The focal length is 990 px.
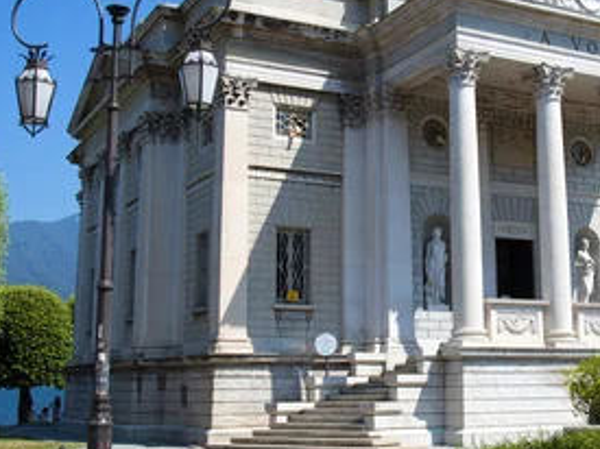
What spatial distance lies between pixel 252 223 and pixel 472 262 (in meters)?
6.16

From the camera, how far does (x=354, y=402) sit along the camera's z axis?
75.2ft

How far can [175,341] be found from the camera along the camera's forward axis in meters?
28.0

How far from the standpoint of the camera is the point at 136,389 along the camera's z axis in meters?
28.2

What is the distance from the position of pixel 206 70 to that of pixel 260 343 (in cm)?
1318

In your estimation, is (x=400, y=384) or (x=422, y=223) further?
(x=422, y=223)

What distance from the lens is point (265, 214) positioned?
1036 inches

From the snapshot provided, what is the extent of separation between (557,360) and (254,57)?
11137mm

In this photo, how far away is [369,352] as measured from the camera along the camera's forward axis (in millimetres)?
26015

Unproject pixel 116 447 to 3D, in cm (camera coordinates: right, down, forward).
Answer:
(-442, 541, 2456)

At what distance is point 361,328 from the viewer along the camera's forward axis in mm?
26536

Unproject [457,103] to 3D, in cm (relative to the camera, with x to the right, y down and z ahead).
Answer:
(385, -296, 2383)

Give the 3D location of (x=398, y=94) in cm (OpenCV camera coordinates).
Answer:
(273, -361, 2718)

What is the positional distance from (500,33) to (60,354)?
115 feet

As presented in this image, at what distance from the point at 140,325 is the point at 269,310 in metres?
4.65

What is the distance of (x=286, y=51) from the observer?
88.2 feet

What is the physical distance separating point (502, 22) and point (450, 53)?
1.80 meters

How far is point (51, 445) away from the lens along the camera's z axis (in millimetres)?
25340

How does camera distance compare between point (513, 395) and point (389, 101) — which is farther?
point (389, 101)

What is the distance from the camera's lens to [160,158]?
29.3 meters
